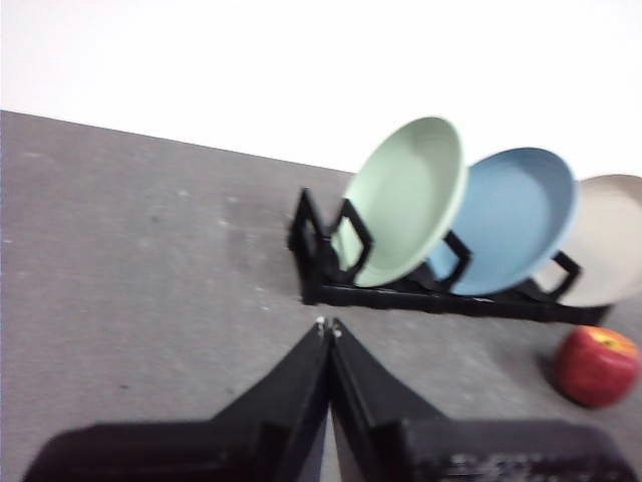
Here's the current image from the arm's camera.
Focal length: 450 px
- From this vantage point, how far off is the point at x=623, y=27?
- I'd estimate 79.8 centimeters.
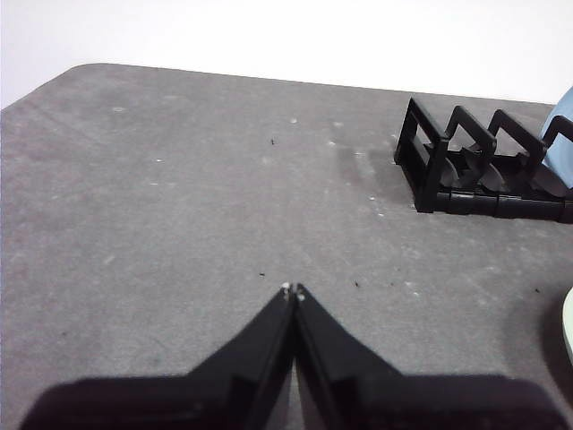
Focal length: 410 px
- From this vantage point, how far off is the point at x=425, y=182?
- I'd estimate 40.4 centimeters.
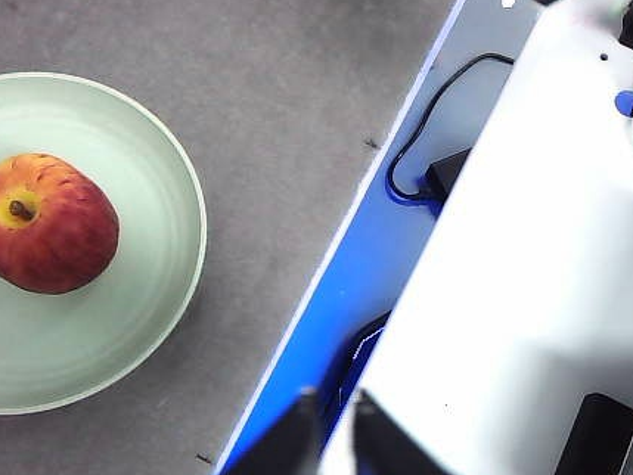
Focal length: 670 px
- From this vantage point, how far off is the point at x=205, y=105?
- I'd estimate 43.8 centimeters.
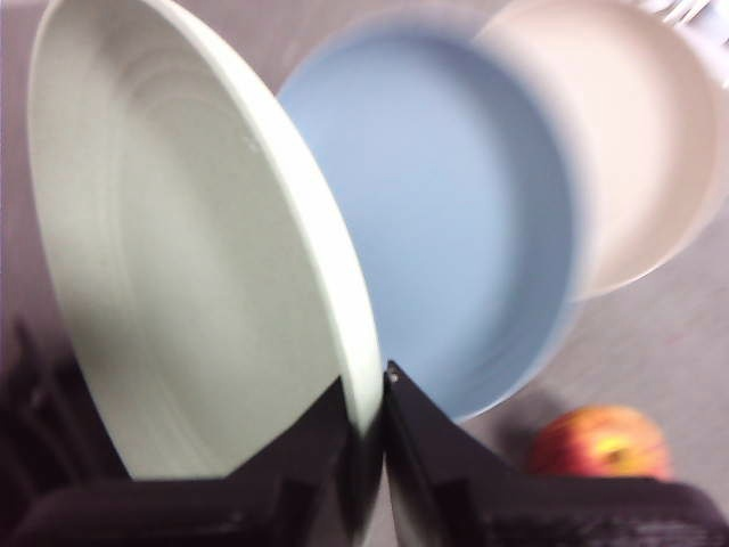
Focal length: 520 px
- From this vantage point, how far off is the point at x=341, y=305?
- I'd estimate 9.5 centimeters.
